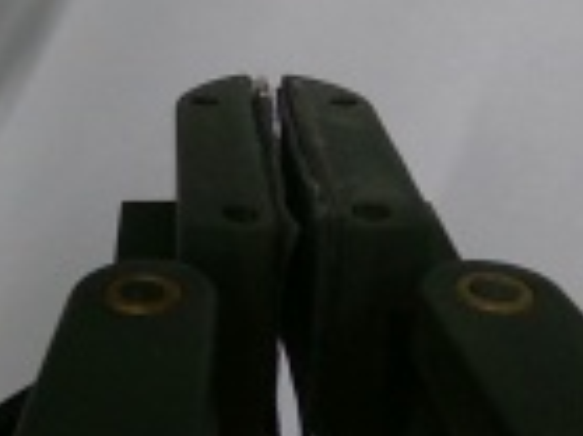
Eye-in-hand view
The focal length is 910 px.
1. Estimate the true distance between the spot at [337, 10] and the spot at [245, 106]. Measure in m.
0.073m.
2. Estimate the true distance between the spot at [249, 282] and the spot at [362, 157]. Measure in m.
0.020m.
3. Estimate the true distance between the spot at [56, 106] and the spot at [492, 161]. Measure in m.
0.083m.
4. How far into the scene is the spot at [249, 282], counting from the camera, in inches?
3.3in.
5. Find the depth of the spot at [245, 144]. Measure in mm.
98mm.
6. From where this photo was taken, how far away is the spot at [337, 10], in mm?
175mm.
